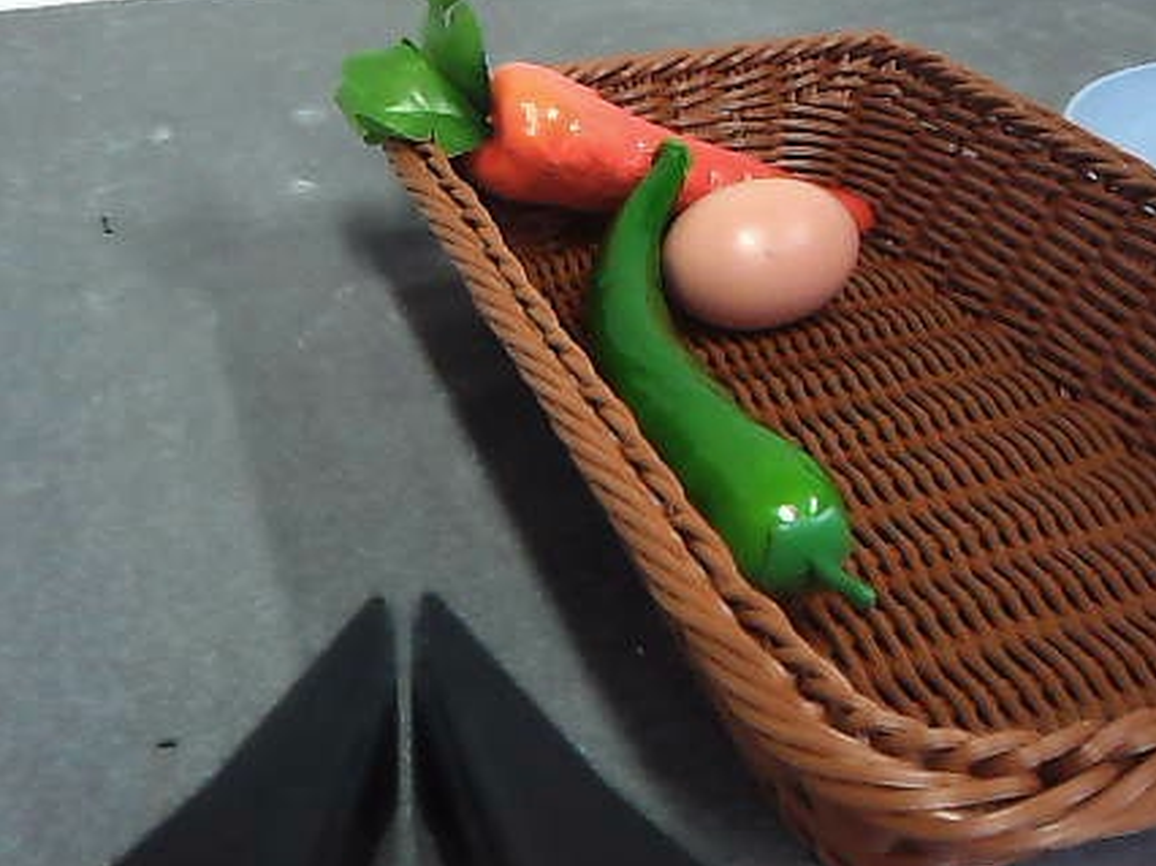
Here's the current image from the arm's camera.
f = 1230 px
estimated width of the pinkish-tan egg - 0.057 metres.
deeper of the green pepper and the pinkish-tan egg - The pinkish-tan egg.
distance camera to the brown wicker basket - 0.311 metres.
